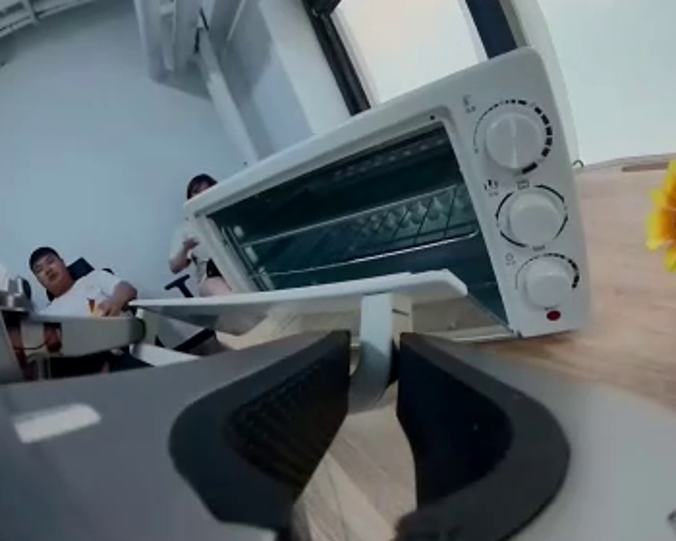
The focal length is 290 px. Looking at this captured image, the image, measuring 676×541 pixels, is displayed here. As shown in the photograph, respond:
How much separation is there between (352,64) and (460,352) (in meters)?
1.542

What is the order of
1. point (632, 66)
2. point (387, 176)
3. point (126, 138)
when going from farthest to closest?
1. point (126, 138)
2. point (632, 66)
3. point (387, 176)

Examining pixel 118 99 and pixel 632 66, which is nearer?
pixel 632 66

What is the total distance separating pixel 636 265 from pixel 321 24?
62.39 inches

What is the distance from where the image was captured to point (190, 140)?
190.7cm

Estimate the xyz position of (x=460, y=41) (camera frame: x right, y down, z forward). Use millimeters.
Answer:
(428, -792, 750)

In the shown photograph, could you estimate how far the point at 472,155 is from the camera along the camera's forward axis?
17.6 cm

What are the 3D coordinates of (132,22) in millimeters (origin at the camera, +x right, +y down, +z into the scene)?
(-1657, -1703, 1450)

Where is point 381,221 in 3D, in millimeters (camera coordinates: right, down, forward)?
(42, -47, 276)

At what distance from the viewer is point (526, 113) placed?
142 mm

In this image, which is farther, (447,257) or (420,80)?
(420,80)

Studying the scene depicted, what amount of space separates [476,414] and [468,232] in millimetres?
195

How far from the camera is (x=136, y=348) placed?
0.822ft

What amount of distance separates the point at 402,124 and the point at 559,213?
0.437 ft

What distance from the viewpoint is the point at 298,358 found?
0.306 ft

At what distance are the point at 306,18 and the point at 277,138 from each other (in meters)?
0.782

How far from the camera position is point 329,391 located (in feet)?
0.351

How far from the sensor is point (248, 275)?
0.407 meters

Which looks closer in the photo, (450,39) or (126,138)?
(450,39)

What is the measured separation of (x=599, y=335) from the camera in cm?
22.6

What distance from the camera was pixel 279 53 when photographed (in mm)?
1133

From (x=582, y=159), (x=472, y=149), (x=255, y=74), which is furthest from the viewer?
(x=255, y=74)

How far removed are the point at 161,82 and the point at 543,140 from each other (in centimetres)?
248.5
